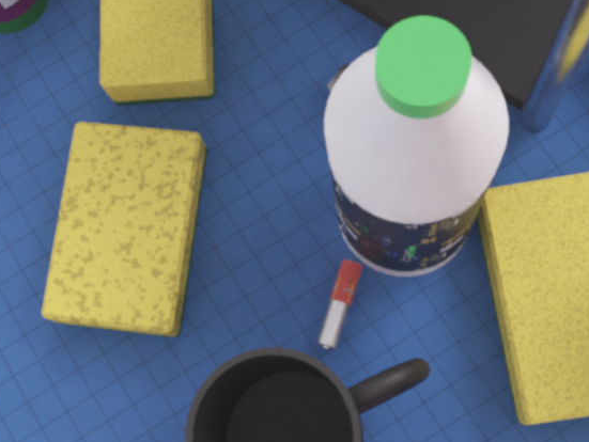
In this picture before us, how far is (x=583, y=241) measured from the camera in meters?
0.474

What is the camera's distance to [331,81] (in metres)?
0.519

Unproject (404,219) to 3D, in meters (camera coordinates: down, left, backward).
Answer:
(-0.001, -0.042, -0.381)

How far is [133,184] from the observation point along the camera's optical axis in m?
0.503

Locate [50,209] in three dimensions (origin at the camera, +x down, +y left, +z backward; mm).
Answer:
(-6, 130, -530)

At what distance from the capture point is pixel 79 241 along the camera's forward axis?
0.499 meters

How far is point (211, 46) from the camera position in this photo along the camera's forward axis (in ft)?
1.739

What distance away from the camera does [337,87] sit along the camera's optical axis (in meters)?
0.377

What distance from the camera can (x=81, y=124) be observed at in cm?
51.2

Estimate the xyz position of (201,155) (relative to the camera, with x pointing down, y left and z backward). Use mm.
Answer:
(-34, 48, -514)

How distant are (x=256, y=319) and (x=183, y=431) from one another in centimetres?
6.6

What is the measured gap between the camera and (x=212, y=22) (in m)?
0.541

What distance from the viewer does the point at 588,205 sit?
0.477 meters
